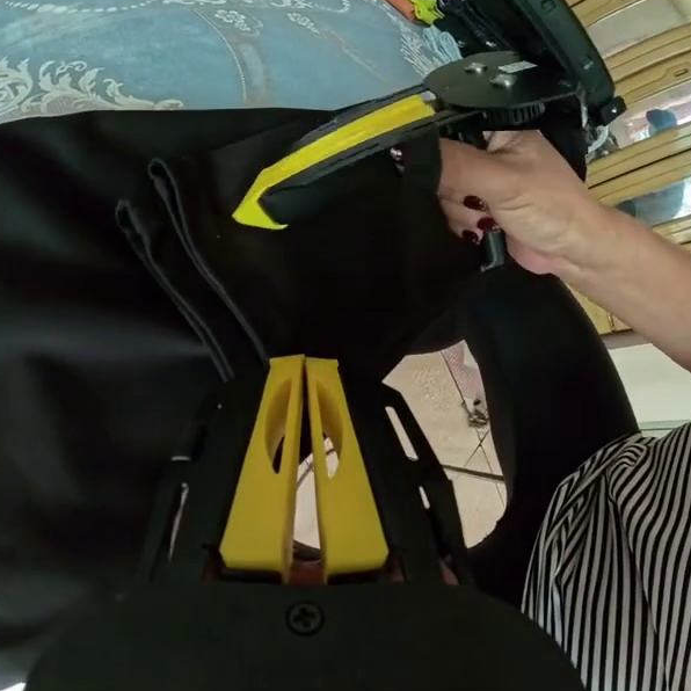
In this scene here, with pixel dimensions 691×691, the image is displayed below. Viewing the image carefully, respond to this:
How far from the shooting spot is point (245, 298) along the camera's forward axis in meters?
0.258

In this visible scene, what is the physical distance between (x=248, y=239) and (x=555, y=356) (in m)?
0.514

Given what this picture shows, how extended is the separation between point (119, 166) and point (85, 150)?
1.49 inches

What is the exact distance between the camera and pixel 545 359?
51.3cm

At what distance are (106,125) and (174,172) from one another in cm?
9.3

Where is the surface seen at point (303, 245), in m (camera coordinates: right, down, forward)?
(-0.039, -0.097, 0.306)

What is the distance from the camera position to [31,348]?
0.539ft

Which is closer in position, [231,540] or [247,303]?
[231,540]

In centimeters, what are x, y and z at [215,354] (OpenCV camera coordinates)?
(-9.7, 0.6, 23.2)

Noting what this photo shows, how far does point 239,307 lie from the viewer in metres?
0.249

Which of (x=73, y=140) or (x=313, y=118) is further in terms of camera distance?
(x=313, y=118)

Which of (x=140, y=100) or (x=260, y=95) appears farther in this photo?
(x=260, y=95)

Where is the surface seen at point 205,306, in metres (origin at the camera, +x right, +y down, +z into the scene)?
(-0.107, -0.031, 0.237)

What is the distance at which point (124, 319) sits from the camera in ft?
0.676

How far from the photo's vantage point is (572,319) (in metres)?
0.518

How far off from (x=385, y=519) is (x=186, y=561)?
0.045 metres

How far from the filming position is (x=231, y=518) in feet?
0.207

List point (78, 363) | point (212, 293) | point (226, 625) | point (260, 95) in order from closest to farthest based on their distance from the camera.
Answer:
point (226, 625), point (78, 363), point (212, 293), point (260, 95)

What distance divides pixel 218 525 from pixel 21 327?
232mm

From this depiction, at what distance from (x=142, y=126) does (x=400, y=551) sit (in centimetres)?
36.7

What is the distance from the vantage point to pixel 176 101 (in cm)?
28.6

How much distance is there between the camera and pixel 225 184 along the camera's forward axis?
0.274 metres

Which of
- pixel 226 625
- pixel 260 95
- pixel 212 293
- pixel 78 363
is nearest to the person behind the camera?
pixel 226 625
